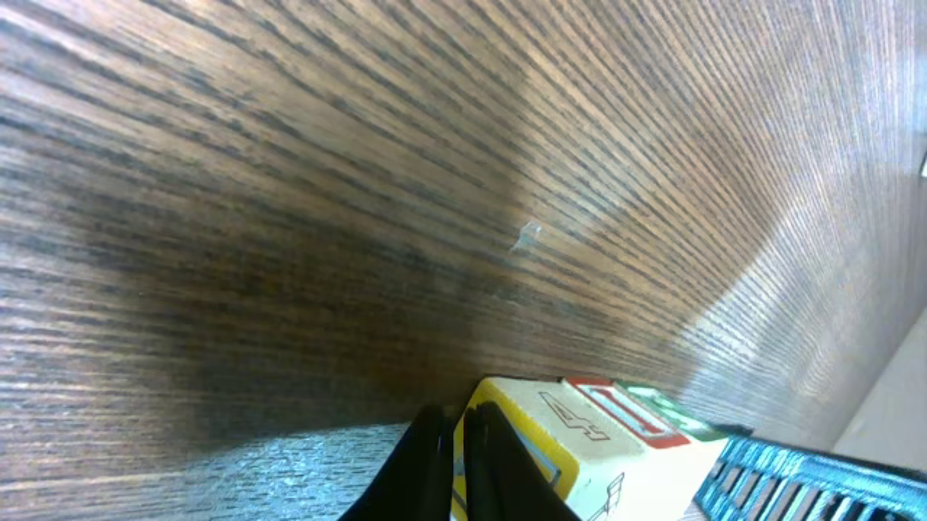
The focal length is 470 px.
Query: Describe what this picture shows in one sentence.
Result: A dark gripper is at a toy block with yellow, white, red and green parts on a dark wood-grain surface, with a blue slatted object at the lower right.
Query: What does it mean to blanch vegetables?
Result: Boil briefly, then cool in ice water.
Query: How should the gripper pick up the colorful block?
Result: Close gently on opposite sides.
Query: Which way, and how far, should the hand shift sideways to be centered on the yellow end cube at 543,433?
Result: That's 0.7 in to the right.
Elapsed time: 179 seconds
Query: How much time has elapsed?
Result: 179 seconds
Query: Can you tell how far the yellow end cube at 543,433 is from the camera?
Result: It's about 3.7 in away.
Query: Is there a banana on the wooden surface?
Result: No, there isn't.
